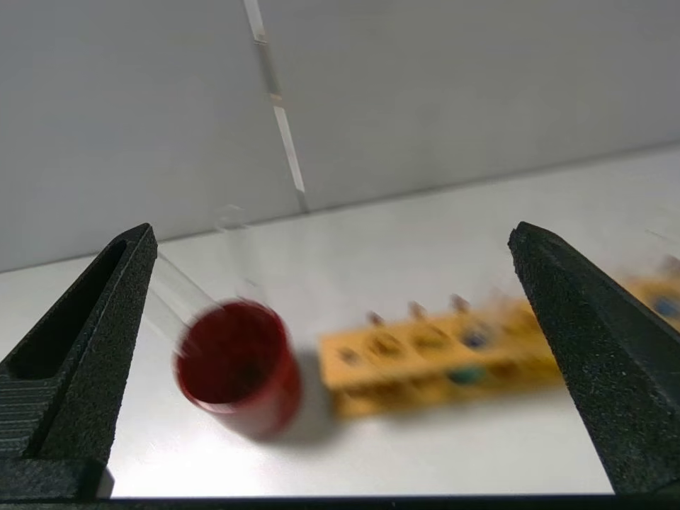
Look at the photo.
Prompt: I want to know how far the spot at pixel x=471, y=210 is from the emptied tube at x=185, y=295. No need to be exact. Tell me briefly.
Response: Around 0.30 m, point to point.

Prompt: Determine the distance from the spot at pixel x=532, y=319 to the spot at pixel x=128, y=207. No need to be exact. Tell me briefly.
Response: Straight line: 0.38 m.

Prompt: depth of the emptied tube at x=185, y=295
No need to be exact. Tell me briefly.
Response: Close to 0.45 m.

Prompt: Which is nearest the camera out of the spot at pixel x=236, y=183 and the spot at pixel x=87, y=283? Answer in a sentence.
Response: The spot at pixel x=87, y=283 is nearer.

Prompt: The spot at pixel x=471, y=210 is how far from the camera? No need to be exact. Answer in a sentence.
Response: The depth is 0.47 m.

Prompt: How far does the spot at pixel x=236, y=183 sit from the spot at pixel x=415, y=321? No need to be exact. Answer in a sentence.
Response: It's about 0.23 m.

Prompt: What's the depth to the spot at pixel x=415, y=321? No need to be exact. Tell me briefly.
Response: Around 0.31 m.

